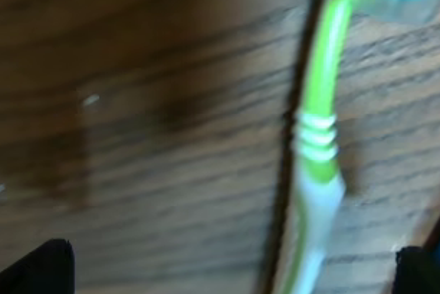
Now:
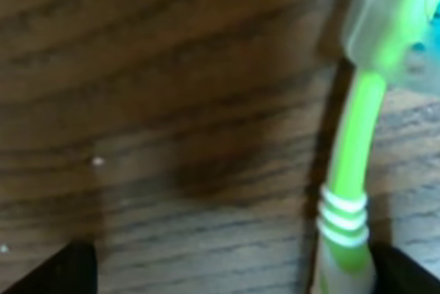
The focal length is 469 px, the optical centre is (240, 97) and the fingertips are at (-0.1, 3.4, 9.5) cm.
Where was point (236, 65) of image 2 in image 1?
[221, 5]
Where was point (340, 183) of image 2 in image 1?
[313, 103]
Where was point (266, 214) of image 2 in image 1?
[246, 143]
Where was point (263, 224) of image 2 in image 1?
[243, 153]
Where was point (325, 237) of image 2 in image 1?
[301, 156]
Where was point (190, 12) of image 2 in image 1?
out of view
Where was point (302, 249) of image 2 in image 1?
[278, 175]
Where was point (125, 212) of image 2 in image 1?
[114, 149]
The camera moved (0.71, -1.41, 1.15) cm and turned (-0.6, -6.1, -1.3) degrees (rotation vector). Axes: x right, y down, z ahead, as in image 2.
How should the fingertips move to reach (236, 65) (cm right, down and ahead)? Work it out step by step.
Match in image 1: (221, 5)
Lens distortion: small
With the camera's turn undone = (221, 5) rotated by (0.6, 6.1, 1.3) degrees = (273, 0)
Disparity in y = 0 - 65 = -65 px
Pixels from centre = 0 - 97 = -97 px
Depth = (focal length * move down - pixels from centre * move ahead) / disparity = (469 * (-1.41) - (-97) * 1.15) / (-65) = (-661.29 - (-111.55)) / (-65) = -549.74 / (-65) = 8.5 cm
Right of the camera = (x - centre x) * depth / focal length = (236 - 240) * 8.5 / 469 = -0.1 cm
Down from the camera = (y - centre y) * depth / focal length = (65 - 97) * 8.5 / 469 = -0.6 cm
Offset = (right, down, depth) - fingertips = (-0.1, -0.6, 8.5) - (-0.1, 3.4, 9.5) = (0.0, -4.0, -1.0) cm
Between the fingers? no
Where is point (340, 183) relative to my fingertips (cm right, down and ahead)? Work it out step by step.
Match in image 1: (313, 103)
Lens distortion: small
With the camera's turn undone = (313, 103) rotated by (0.6, 6.1, 1.3) degrees = (365, 100)
Disparity in y = 100 - 183 = -83 px
Pixels from centre = 100 - 97 = 3 px
Depth = (focal length * move down - pixels from centre * move ahead) / disparity = (469 * (-1.41) - 3 * 1.15) / (-83) = (-661.29 - 3.45) / (-83) = -664.74 / (-83) = 8.0 cm
Right of the camera = (x - centre x) * depth / focal length = (340 - 240) * 8.0 / 469 = 1.7 cm
Down from the camera = (y - centre y) * depth / focal length = (183 - 97) * 8.0 / 469 = 1.5 cm
Offset = (right, down, depth) - fingertips = (1.7, 1.5, 8.0) - (-0.1, 3.4, 9.5) = (1.8, -1.9, -1.5) cm
Between the fingers? no
